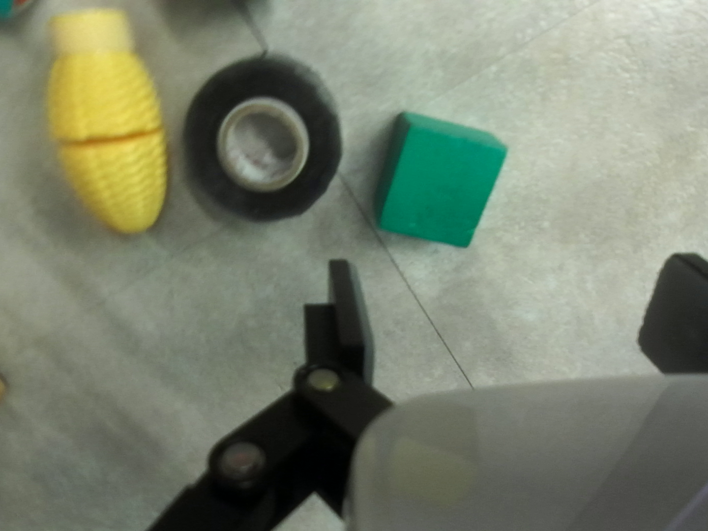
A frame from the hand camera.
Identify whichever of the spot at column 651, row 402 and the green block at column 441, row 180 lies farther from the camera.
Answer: green block at column 441, row 180
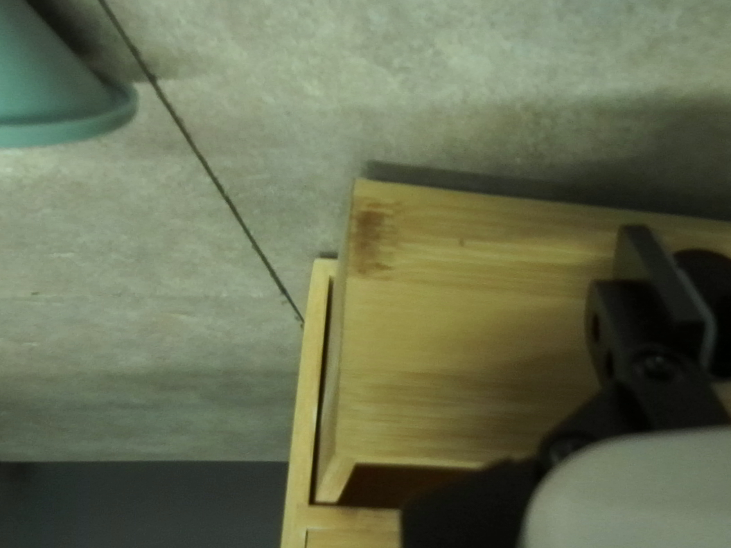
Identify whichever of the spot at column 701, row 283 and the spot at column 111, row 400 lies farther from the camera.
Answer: spot at column 111, row 400
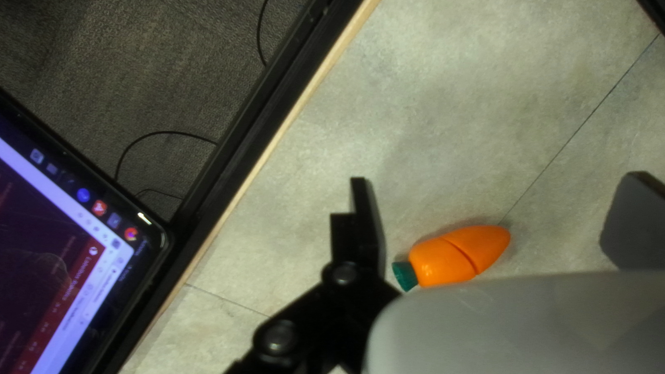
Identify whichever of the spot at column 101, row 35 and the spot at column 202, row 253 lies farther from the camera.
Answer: spot at column 101, row 35
